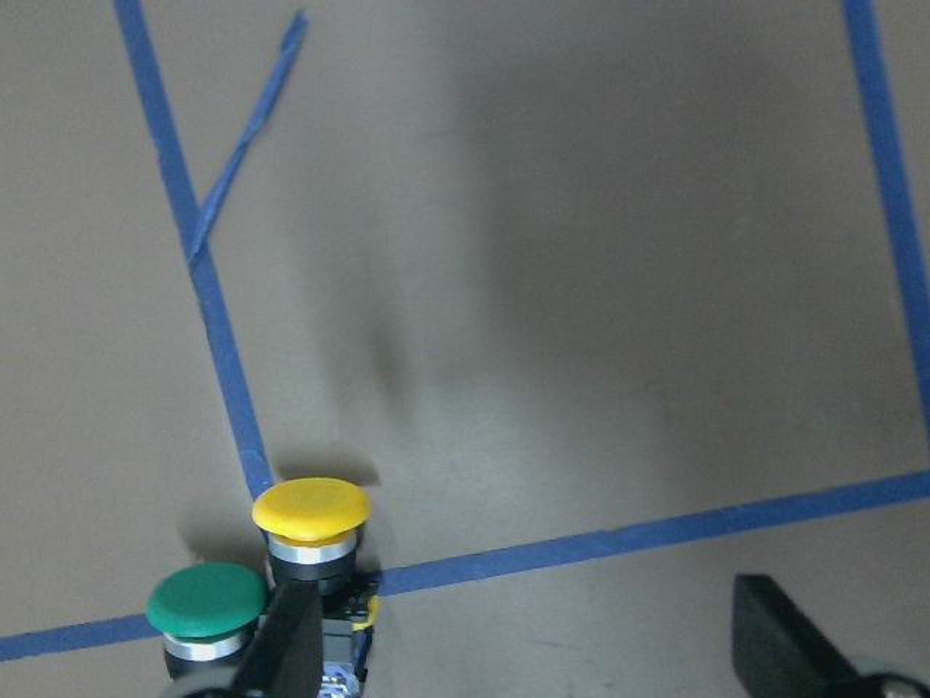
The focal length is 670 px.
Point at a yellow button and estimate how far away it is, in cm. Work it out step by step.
Position in the image: (308, 509)
Opposite edges: (253, 514), (369, 505)
Size in pixels = √((369 − 253)² + (514 − 505)²) = 116 px
Real size ≈ 4.0 cm
Distance = focal length × real size ÷ size in pixels = 670 × 4.0 ÷ 116 = 23.1 cm
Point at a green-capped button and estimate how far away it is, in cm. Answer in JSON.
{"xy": [208, 599], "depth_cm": 23.6}
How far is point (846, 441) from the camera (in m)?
0.227
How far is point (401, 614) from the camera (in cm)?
24.2
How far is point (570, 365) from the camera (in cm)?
22.9
